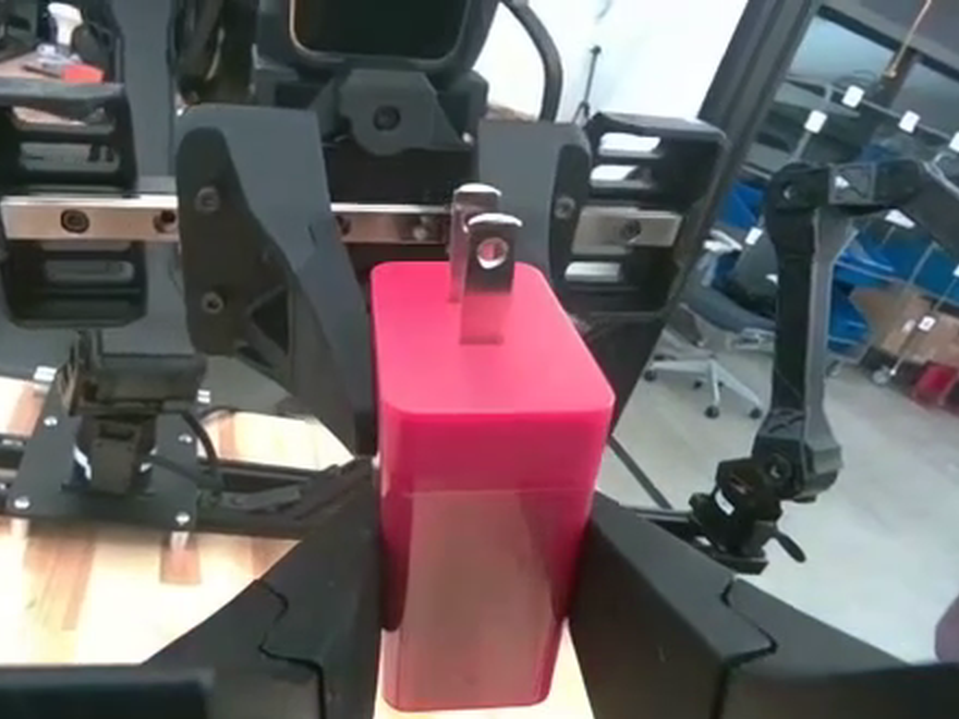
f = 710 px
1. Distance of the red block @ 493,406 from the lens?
That's 0.081 m.
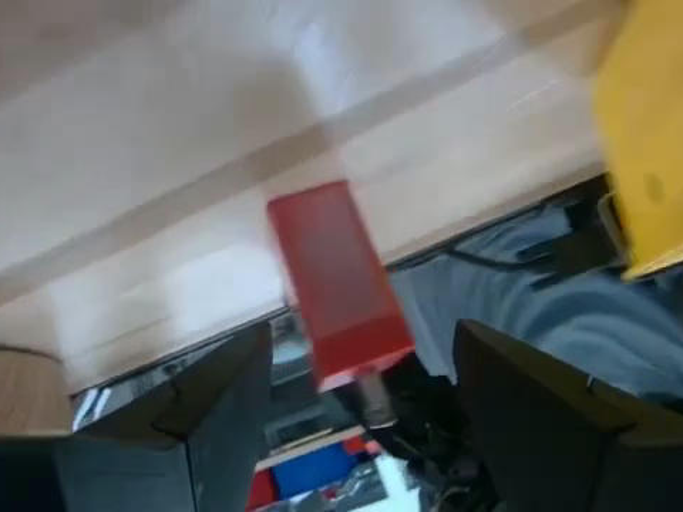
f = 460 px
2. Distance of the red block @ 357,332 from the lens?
That's 0.126 m.
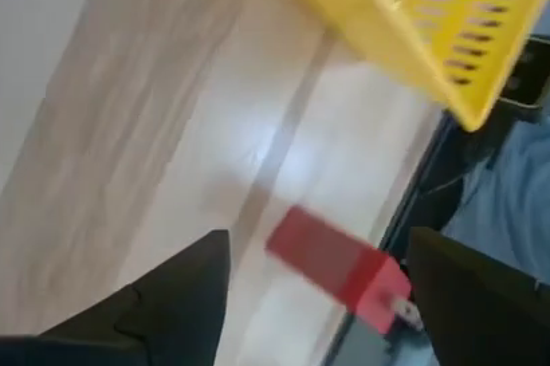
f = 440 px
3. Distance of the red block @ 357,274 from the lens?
That's 0.182 m.
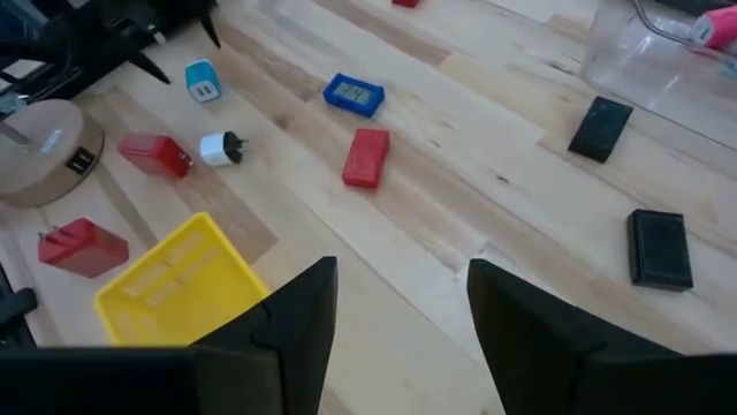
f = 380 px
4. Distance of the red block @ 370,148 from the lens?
That's 0.381 m.
